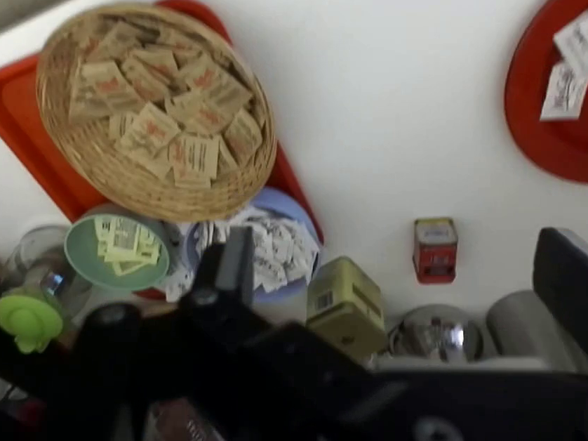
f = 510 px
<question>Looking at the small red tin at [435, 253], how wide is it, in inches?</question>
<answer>Around 1.9 inches across.</answer>
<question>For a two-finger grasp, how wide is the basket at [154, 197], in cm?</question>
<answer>Around 22.4 centimeters across.</answer>
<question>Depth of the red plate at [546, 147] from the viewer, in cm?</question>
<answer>Estimated at 54.2 centimeters.</answer>
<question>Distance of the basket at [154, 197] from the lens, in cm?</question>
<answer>Close to 54.1 centimeters.</answer>
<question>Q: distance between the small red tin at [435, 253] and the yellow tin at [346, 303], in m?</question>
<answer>About 0.117 meters.</answer>
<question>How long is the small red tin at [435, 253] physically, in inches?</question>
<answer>I'd guess 3.1 inches.</answer>
